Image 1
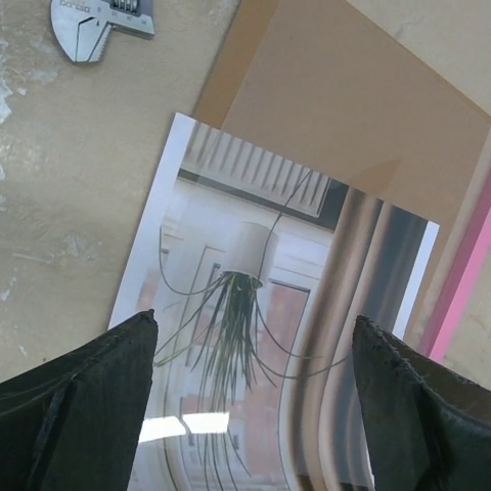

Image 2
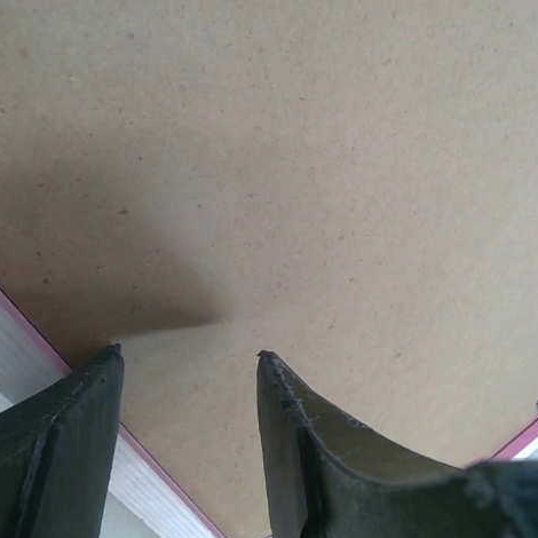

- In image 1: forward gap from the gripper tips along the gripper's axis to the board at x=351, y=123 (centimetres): 28.0
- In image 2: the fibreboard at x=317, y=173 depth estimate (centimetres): 16.0
